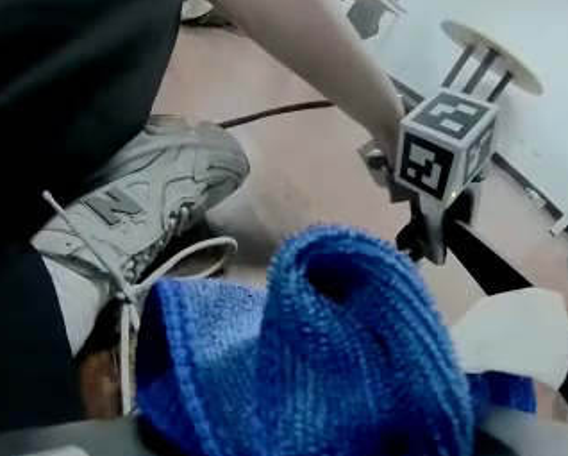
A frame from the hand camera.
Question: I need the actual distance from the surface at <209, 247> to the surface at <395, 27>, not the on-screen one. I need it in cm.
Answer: Close to 333.3 cm.

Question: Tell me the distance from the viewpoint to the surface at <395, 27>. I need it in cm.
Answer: The camera is 242.2 cm from the surface at <395, 27>.

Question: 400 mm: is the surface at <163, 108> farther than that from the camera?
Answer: yep

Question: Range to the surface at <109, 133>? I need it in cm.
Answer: Roughly 17.0 cm from the viewpoint.

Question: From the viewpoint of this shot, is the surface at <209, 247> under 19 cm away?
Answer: nope

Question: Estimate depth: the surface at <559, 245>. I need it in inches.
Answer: Depth: 38.7 in.

